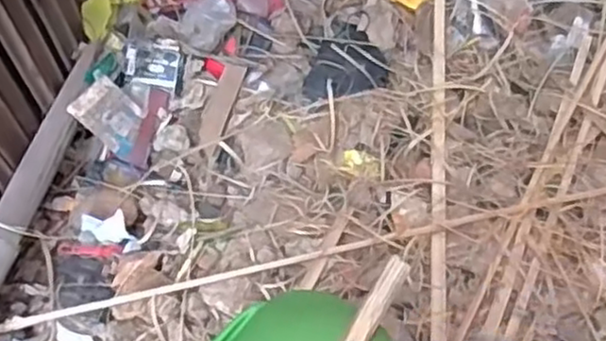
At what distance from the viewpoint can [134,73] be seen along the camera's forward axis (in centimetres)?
102.3

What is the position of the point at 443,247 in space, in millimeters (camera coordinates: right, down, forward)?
(177, 97, 877)

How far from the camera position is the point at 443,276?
33.77 inches

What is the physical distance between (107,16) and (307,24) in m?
0.29

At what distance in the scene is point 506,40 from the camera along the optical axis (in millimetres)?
1029

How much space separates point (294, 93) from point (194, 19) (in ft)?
0.63

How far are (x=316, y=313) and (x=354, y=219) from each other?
18.19 inches

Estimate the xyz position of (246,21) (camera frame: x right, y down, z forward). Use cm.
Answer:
(-8.4, -22.6, 105.8)

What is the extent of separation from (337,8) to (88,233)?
488mm

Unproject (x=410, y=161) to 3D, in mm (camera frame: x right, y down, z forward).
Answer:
(145, -12, 936)

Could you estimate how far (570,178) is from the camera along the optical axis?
91.5 centimetres

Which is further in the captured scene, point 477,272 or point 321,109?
point 321,109

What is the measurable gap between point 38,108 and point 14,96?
49 mm

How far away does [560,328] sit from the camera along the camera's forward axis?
821mm

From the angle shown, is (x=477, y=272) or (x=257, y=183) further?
(x=257, y=183)

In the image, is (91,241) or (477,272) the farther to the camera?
(91,241)

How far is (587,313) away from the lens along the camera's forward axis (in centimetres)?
81.5

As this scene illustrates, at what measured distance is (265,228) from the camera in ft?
2.96

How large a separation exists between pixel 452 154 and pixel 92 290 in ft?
1.62

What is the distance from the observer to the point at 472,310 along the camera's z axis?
84.0cm

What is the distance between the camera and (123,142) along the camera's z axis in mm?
984
